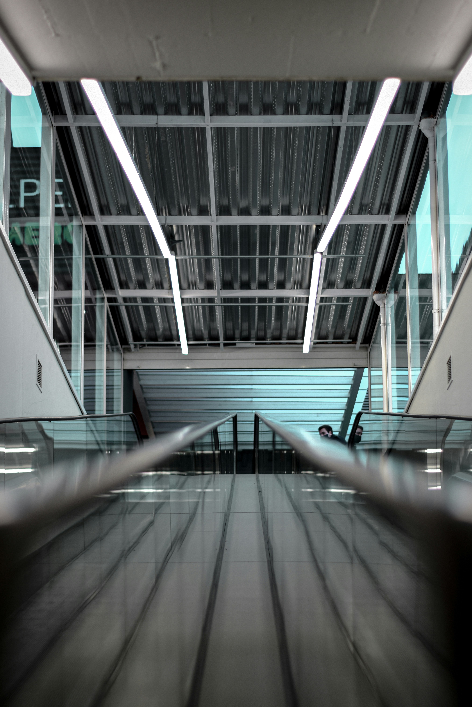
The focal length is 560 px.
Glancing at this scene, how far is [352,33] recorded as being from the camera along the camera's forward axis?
3.73 meters

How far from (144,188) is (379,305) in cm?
671

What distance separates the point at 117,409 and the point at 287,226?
21.8ft

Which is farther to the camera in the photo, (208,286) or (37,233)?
(208,286)

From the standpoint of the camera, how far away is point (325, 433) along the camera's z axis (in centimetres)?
815

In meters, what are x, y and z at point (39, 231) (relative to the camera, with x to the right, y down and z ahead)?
(-3.12, -1.93, 8.87)

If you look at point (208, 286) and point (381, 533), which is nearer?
point (381, 533)

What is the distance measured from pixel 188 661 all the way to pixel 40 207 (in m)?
8.65

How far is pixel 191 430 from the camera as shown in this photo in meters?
3.05

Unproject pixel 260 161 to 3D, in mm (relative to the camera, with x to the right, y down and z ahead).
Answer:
(443, -3437, 9990)

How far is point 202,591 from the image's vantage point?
2287mm

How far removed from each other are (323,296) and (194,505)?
10.3m

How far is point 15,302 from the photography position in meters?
7.40

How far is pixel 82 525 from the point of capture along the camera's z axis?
1.02 metres

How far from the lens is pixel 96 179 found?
35.0ft

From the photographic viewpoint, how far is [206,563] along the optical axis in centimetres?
273

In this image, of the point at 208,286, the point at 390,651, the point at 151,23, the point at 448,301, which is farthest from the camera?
the point at 208,286

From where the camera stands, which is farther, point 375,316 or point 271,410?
point 271,410

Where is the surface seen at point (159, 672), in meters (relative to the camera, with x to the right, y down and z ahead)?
(-0.19, 0.79, 1.38)

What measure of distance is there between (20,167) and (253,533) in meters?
6.36

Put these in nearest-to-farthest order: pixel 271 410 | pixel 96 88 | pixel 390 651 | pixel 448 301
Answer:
pixel 390 651
pixel 96 88
pixel 448 301
pixel 271 410

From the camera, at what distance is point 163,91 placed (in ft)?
29.1

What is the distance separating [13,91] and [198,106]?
548 centimetres
